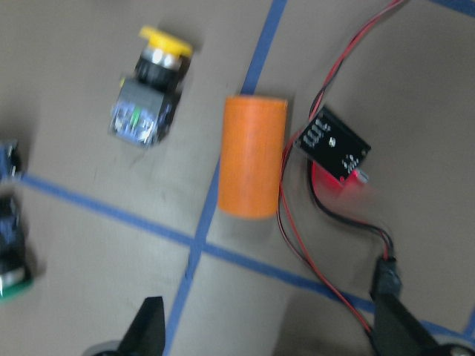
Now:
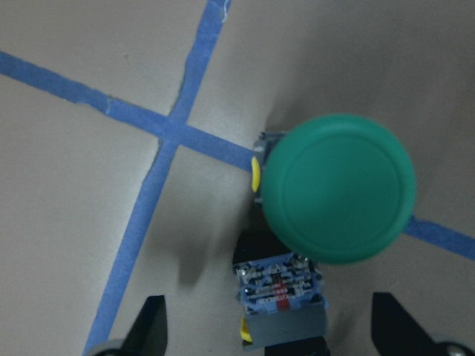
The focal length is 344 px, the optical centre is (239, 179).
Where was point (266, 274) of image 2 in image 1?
out of view
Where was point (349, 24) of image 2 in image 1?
[14, 87]
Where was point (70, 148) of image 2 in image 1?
out of view
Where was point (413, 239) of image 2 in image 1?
[68, 201]
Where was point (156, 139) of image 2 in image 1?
out of view
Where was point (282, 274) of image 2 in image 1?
out of view
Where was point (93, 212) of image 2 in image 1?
out of view
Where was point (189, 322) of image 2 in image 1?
out of view
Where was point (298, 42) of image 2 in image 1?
out of view
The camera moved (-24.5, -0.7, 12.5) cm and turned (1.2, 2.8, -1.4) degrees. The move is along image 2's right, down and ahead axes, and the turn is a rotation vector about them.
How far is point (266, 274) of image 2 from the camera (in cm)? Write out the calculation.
Match in image 1: out of view, so can't triangulate
Estimated depth: about 14.0 cm
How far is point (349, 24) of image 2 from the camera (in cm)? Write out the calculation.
Match in image 1: (14, 87)
Lens distortion: small
Corrected for the turn = (14, 87) rotated by (-1.2, -2.8, 1.4) degrees = (-7, 86)
Disparity in x = -7 - 349 = -356 px
Pixels from centre = -7 - 239 = -246 px
Depth = (focal length * move right - pixels from centre * move ahead) / disparity = (344 * (-24.5) - (-246) * 12.5) / (-356) = (-8428 - (-3075)) / (-356) = -5353 / (-356) = 15.0 cm
